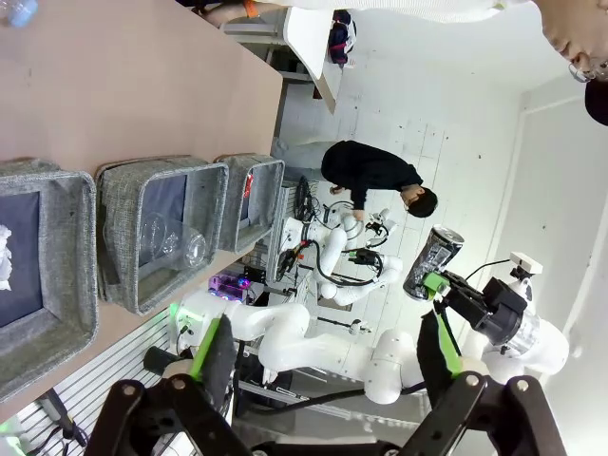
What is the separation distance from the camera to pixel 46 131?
1.033 feet

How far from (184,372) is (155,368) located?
93.9 centimetres

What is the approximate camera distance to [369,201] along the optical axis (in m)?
3.541

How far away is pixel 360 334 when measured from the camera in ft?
12.722

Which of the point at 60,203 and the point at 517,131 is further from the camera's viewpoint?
the point at 517,131

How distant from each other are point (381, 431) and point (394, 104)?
3.601 m

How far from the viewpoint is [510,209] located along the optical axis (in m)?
3.027

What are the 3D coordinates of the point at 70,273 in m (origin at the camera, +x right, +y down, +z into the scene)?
(-0.310, 0.053, 0.379)

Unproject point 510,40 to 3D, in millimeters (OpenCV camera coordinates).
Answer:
(1461, -1375, 1886)

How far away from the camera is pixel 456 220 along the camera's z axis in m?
3.370

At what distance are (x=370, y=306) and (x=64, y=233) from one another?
3636 millimetres

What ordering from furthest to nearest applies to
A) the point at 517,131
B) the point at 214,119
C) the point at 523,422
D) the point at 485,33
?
the point at 517,131, the point at 485,33, the point at 214,119, the point at 523,422

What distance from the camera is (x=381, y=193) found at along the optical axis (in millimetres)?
3490

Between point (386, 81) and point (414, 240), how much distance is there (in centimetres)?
168.1

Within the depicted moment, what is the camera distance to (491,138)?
3.080 m

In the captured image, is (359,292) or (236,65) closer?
(236,65)

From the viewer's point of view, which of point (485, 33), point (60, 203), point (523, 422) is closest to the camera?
point (523, 422)

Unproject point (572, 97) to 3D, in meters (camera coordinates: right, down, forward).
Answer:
(2.036, -1.036, 1.926)

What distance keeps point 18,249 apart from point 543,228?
3026mm

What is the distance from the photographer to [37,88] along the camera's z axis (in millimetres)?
280

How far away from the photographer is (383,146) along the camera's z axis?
3374 mm

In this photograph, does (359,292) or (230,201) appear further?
(359,292)

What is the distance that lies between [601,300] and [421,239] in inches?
84.06
